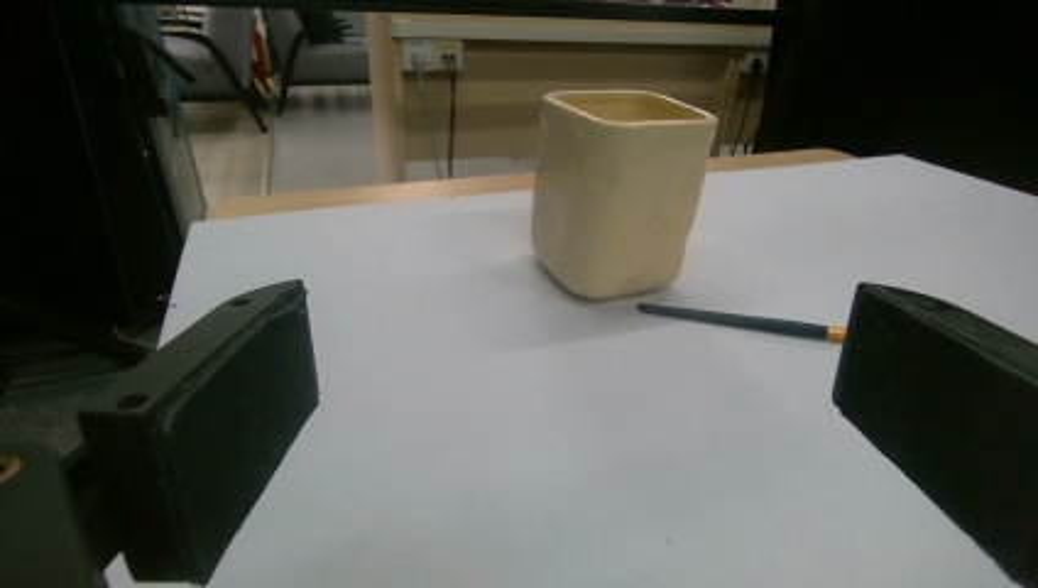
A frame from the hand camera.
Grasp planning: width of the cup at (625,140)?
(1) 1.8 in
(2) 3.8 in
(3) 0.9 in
2
